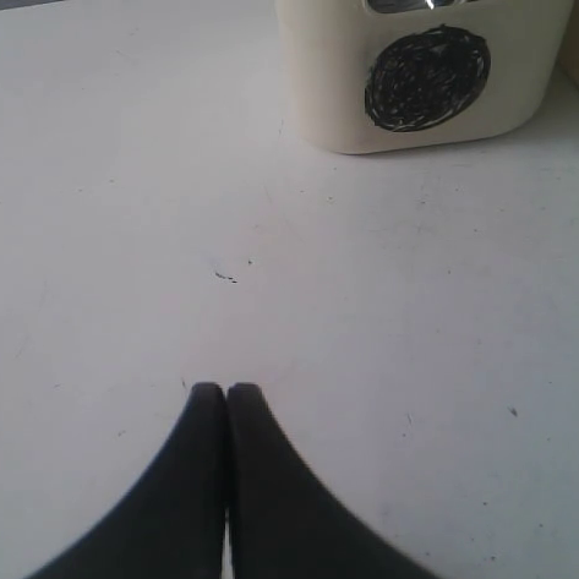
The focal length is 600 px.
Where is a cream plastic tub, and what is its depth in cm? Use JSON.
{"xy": [459, 72], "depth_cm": 33.2}
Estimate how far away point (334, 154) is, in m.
0.391
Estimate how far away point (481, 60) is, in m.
0.327
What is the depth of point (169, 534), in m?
0.069
